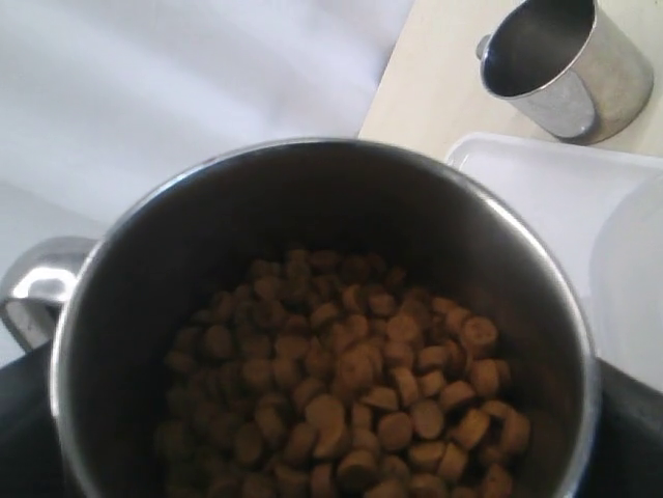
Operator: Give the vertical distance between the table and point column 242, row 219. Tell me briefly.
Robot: Measured up from the table, point column 242, row 219 is at 260 millimeters.
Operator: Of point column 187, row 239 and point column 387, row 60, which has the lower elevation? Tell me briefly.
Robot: The one that's lower is point column 387, row 60.
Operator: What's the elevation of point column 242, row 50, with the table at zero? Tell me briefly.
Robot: Relative to the table, the height of point column 242, row 50 is 167 millimeters.
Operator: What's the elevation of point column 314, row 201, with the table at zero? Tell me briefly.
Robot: Measured up from the table, point column 314, row 201 is at 250 millimeters.
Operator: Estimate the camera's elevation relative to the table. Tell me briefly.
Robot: The lens's height over the table is 298 millimeters.
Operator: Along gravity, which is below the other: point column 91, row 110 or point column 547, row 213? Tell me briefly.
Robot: The one that's lower is point column 547, row 213.
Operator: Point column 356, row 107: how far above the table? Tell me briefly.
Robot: Measured up from the table, point column 356, row 107 is at 19 millimeters.
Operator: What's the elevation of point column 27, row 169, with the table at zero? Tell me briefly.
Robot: Point column 27, row 169 is 300 millimeters above the table.
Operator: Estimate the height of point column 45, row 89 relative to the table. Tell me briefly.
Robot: Point column 45, row 89 is 311 millimeters above the table.
